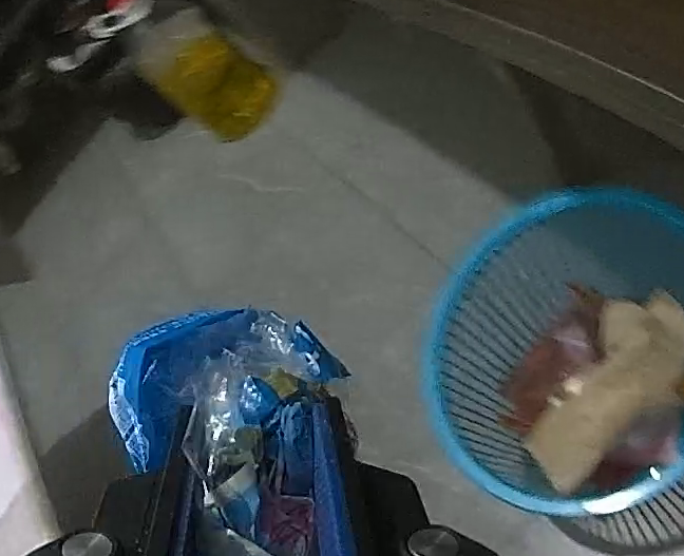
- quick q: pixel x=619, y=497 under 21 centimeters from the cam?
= no
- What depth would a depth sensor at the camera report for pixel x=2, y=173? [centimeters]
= 161.6
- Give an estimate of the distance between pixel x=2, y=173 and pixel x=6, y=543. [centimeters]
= 160.8
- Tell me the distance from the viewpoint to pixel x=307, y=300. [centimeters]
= 90.3
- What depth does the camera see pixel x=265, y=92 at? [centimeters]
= 116.4
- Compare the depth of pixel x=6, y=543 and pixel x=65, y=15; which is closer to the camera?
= pixel x=6, y=543
